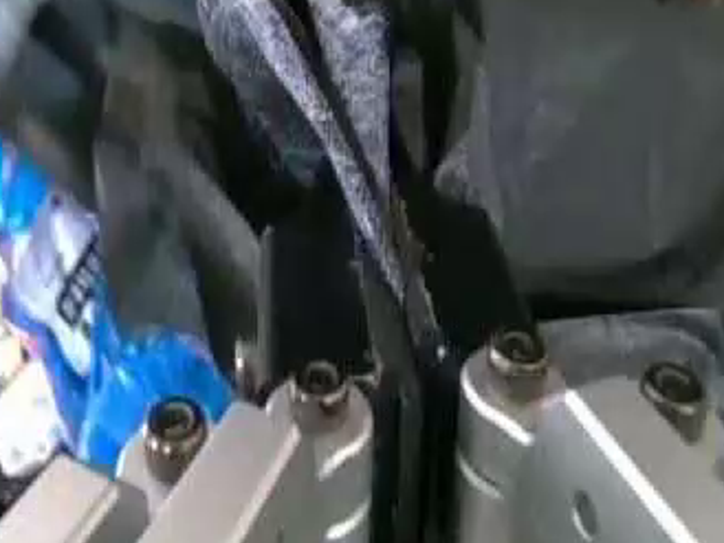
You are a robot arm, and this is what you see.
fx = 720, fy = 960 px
Could you work out the distance between the spot at column 311, row 130 and the spot at column 465, row 297? In cm, please. Answer: roughly 3.4 centimetres
What's the camera depth reading for the spot at column 311, row 130? In cm, please. Answer: roughly 11.8 centimetres
What's the depth of the spot at column 465, row 297 in this frame? In cm, please. Answer: roughly 10.4 centimetres
Range to the spot at column 399, row 242? In cm, please. Answer: roughly 11.0 centimetres
